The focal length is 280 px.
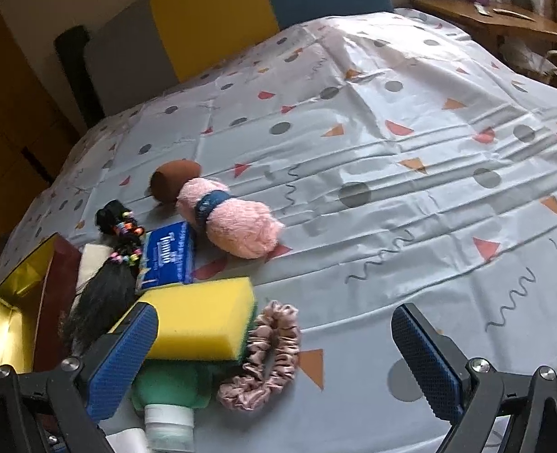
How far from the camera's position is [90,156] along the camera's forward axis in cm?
57.7

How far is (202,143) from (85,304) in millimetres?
297

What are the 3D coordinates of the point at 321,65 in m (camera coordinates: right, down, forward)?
(0.076, -0.279, 0.424)

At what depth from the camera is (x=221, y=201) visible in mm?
258

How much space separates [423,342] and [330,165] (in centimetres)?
23.6

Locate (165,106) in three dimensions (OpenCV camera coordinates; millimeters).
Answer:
(-263, -279, 571)

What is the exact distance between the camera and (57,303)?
0.24m

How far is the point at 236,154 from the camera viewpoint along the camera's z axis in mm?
360

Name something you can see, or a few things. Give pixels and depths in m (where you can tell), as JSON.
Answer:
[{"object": "black hairpiece", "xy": [103, 296], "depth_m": 0.202}, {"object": "rolled pink towel", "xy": [235, 223], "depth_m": 0.234}, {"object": "yellow sponge", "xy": [199, 323], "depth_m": 0.165}, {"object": "gold-lined box", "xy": [10, 328]}, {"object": "blue tissue pack", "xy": [169, 255], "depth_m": 0.246}, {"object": "scrunchie", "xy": [267, 360], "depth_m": 0.181}]

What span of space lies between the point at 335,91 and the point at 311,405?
39.4cm

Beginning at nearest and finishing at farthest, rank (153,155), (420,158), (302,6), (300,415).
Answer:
(300,415) < (420,158) < (153,155) < (302,6)

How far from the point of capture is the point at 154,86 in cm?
83.2

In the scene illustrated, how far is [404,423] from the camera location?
5.11 inches

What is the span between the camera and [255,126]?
394 mm

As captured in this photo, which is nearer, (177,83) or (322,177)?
(322,177)

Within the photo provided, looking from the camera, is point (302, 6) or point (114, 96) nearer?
point (302, 6)

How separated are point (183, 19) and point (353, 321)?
95.2cm

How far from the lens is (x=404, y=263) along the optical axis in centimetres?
20.0
